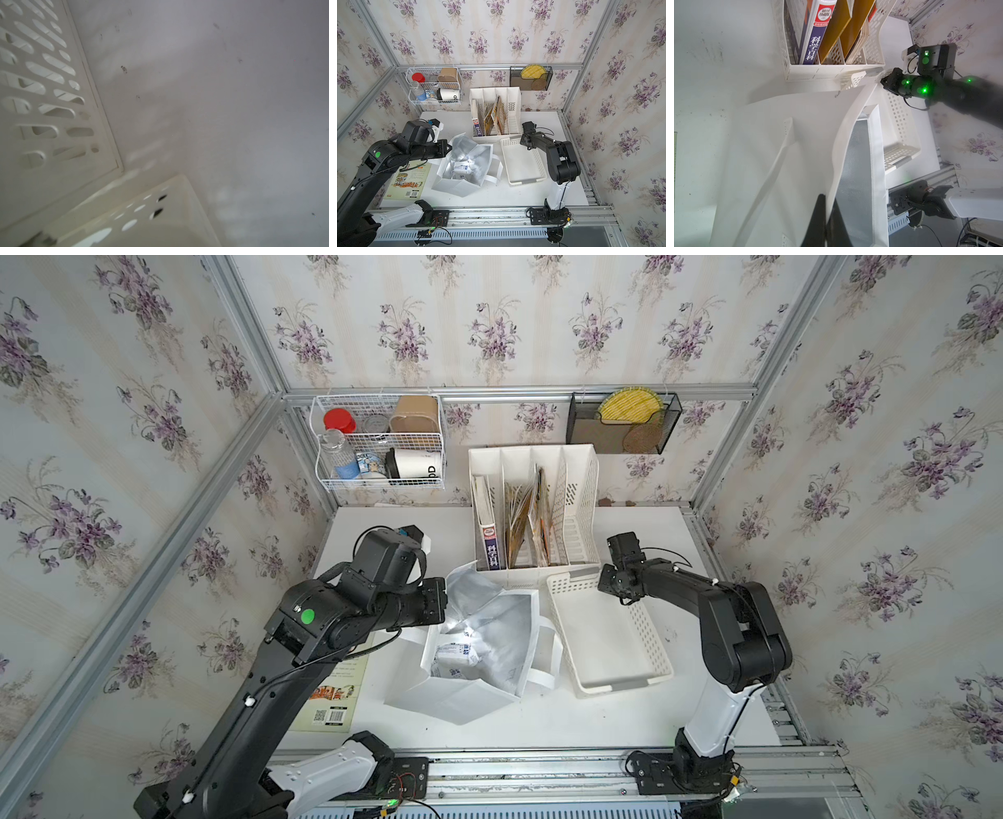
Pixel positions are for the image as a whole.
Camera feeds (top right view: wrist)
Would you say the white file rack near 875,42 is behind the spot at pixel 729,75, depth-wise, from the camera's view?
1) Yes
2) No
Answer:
1
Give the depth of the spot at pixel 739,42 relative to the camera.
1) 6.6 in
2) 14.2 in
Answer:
2
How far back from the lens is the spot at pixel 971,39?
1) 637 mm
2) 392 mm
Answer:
1
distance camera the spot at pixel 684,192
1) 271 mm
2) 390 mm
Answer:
1
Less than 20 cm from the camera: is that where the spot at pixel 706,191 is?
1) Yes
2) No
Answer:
2
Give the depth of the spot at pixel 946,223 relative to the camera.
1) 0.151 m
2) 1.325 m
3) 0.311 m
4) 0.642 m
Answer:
4
